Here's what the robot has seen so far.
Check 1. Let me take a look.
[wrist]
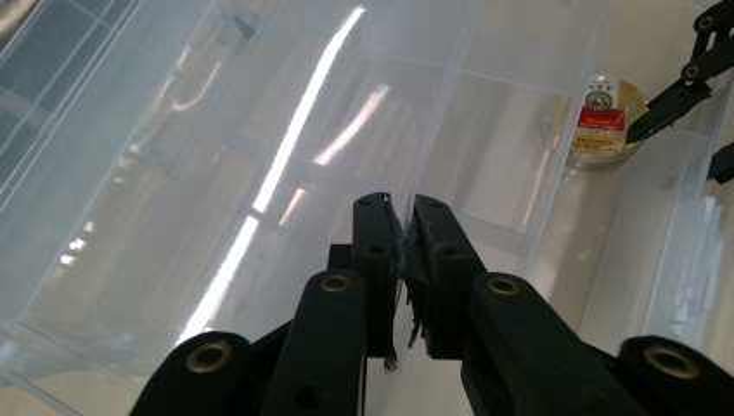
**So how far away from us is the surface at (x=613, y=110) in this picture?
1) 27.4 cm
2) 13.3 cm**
1

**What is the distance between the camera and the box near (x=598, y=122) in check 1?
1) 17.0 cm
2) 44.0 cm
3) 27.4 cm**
3

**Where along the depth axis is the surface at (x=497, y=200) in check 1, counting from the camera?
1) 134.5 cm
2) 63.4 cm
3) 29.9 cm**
3

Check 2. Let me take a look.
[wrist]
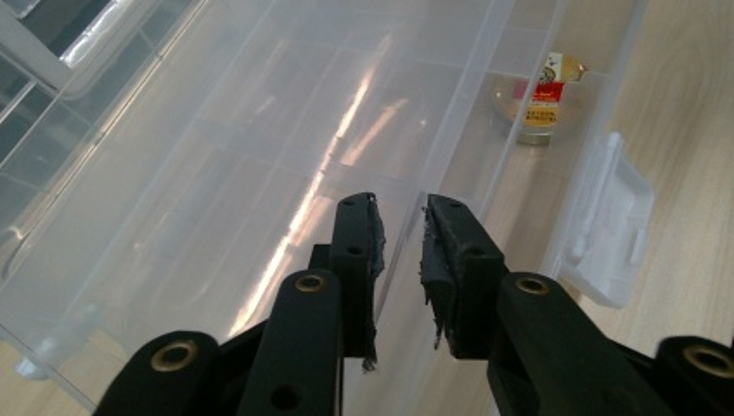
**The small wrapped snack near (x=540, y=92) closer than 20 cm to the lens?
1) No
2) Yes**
1

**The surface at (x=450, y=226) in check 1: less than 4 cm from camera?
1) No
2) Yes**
1

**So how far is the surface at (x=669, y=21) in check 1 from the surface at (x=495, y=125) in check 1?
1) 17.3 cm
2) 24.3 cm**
1

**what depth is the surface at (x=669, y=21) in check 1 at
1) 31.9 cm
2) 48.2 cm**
1

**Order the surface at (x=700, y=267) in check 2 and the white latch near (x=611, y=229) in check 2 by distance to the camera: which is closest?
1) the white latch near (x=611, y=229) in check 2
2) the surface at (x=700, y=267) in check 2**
1

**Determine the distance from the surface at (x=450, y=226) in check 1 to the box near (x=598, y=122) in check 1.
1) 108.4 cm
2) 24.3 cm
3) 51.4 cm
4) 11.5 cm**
2

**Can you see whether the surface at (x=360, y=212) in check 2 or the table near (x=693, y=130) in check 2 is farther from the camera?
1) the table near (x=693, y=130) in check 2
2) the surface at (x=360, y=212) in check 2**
1

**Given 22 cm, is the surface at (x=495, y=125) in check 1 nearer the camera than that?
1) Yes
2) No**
2

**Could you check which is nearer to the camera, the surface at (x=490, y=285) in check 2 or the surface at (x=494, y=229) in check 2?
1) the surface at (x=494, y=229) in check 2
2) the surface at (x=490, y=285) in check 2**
2

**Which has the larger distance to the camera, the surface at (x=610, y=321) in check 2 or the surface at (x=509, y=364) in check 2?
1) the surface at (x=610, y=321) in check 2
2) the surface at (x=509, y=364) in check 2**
1

